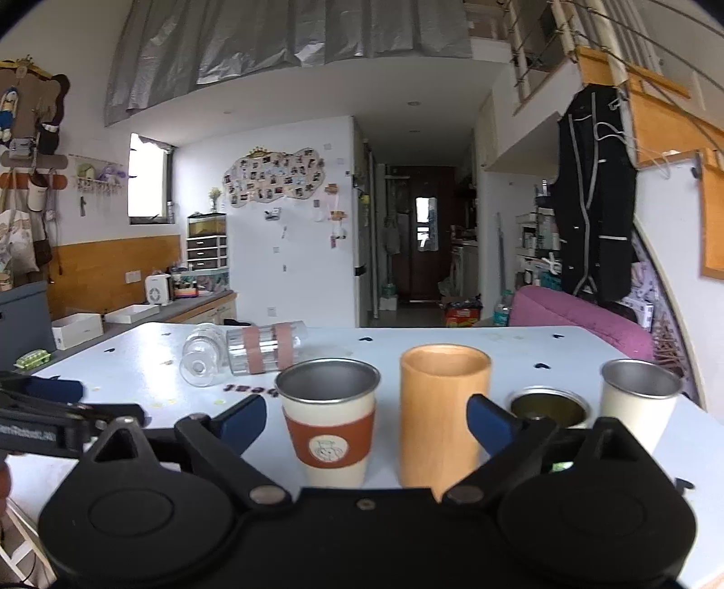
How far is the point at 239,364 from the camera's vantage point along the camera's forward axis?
1.634ft

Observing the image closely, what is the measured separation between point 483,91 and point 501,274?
1.372 metres

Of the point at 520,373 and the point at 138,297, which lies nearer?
the point at 520,373

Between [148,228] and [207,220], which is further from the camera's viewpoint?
[207,220]

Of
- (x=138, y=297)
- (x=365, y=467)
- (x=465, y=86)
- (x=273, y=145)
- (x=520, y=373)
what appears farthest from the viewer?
(x=273, y=145)

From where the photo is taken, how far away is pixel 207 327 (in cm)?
54.1

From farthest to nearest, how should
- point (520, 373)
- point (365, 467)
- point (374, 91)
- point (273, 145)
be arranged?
point (273, 145) > point (374, 91) > point (520, 373) > point (365, 467)

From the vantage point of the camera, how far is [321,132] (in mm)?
2460

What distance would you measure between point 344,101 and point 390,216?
240.6cm

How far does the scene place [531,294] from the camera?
1.135 meters

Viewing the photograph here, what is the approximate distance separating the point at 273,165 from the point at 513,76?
1.994m

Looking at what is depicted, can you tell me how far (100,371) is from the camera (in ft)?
1.627

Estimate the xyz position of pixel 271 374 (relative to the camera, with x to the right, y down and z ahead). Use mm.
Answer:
(-160, 97, 528)

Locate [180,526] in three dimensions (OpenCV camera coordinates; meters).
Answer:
(-0.032, 0.036, 0.042)

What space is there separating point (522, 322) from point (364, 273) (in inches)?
82.38

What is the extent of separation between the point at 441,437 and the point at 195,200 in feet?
10.443

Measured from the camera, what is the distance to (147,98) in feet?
5.032

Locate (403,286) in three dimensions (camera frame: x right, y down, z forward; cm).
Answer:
(48.0, -39.4, 472.0)

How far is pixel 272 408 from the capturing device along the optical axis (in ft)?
1.361

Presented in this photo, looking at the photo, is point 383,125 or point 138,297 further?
point 383,125

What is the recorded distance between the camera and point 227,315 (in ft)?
8.855

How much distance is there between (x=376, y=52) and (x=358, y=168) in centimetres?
133.4

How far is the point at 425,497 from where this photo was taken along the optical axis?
0.182ft
